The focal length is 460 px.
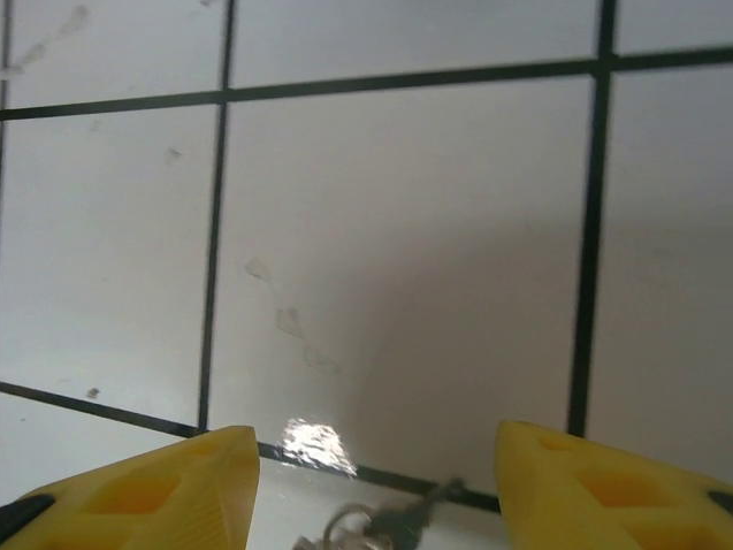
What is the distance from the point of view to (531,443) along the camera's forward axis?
7.8 cm

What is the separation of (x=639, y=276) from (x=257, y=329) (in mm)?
95

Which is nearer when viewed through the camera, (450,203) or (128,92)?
(450,203)

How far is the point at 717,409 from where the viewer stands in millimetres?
90

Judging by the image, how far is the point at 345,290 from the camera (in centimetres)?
11.8

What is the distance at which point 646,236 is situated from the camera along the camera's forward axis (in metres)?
0.10

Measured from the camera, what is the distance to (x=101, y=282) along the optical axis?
0.486 feet

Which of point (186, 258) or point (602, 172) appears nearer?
point (602, 172)

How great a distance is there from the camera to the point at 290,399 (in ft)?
0.40

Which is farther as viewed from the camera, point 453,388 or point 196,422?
point 196,422

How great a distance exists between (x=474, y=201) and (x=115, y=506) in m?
0.09

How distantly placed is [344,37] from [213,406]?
0.11 meters

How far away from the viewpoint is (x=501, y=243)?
10.5 cm

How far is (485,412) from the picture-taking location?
0.346 ft

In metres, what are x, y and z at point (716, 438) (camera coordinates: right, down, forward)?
(0.070, 0.033, 0.090)

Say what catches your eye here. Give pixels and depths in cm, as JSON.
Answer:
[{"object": "key", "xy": [401, 522], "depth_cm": 11.1}, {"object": "tiled floor", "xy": [401, 253], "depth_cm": 11.3}]

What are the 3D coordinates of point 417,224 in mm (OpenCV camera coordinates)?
(12, -12, 112)

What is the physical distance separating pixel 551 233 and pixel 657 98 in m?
0.03
